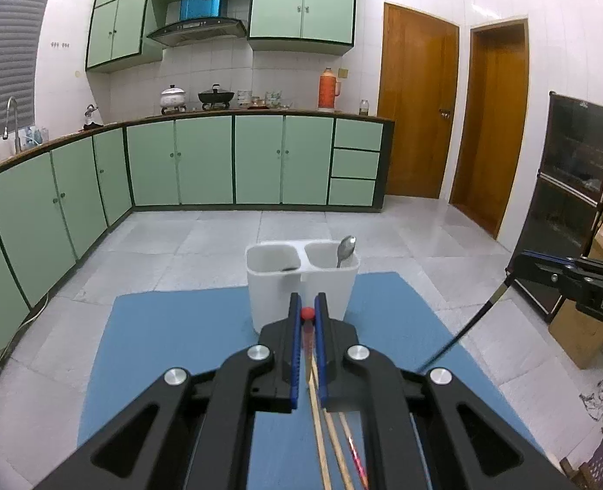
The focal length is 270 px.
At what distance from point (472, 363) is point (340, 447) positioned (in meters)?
0.248

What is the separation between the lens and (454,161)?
2.465 m

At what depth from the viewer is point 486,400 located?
10.38 inches

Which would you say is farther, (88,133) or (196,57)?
(196,57)

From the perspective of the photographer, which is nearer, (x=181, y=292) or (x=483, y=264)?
(x=181, y=292)

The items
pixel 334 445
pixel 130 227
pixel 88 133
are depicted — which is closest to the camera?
pixel 334 445

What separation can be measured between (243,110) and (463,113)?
7.235ft

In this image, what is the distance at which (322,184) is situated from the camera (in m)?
2.049

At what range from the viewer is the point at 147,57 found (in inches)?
63.38

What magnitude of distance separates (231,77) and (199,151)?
2.734 feet

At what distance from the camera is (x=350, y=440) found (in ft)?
0.783

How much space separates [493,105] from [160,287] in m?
3.111

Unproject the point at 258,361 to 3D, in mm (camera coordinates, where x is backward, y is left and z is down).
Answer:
(-73, 13, 34)

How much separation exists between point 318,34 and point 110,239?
215.3 cm

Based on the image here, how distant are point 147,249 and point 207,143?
2.953 ft

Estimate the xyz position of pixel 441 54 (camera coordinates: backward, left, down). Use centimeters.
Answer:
(-195.4, -144.5, -197.4)

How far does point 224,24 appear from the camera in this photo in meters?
1.425

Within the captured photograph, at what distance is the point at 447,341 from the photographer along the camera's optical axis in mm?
375

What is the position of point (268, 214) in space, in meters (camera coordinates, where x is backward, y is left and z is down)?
(-2.054, 0.258, -0.238)

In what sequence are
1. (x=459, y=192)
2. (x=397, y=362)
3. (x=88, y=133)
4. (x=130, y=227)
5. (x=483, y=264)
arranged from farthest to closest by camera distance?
(x=459, y=192) > (x=130, y=227) > (x=483, y=264) > (x=88, y=133) > (x=397, y=362)

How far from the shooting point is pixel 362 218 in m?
2.097

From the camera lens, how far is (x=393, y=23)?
1.802m

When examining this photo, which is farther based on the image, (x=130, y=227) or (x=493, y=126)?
(x=493, y=126)
